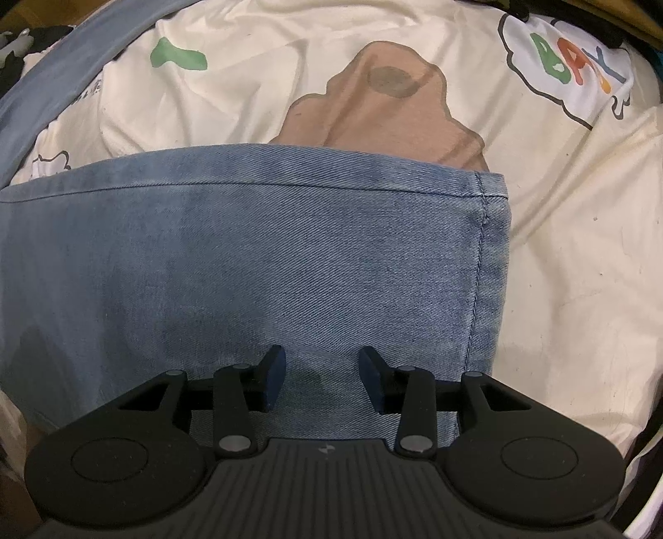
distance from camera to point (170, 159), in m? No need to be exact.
~0.17 m
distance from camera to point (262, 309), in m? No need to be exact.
~0.16 m
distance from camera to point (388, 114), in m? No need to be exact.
~0.16 m
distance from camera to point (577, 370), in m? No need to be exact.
~0.13 m
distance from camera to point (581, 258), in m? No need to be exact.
~0.13 m
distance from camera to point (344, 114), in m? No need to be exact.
~0.15 m
